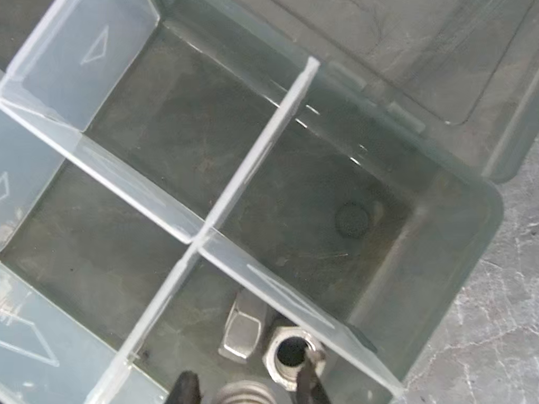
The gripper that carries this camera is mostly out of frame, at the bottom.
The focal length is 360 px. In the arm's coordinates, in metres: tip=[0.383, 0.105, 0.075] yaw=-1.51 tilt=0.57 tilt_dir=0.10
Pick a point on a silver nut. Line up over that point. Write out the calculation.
Silver nut: pixel (249, 317)
Spot straight below the gripper: (242, 397)
Gap right in the picture ≈ 0.001 m
Gap up in the picture ≈ 0.007 m
Picture right, in the arm's axes = (cos(yaw), sin(yaw)) = (cos(-1.51), sin(-1.51)) = (0.061, -0.998)
Picture up, in the arm's axes = (-sin(yaw), cos(yaw)) = (0.998, 0.061)
Move = gap right × picture right + gap up × picture up = 0.001 × (0.061, -0.998) + 0.007 × (0.998, 0.061) = (0.007, -0.001) m
New position = tip + move = (0.383, 0.105) + (0.007, -0.001) = (0.390, 0.104) m
Length of the move = √(0.007² + (-0.001)²) = 0.007 m
Lined up before the move (within 0.02 m)? 0.007 < 0.02, so yes
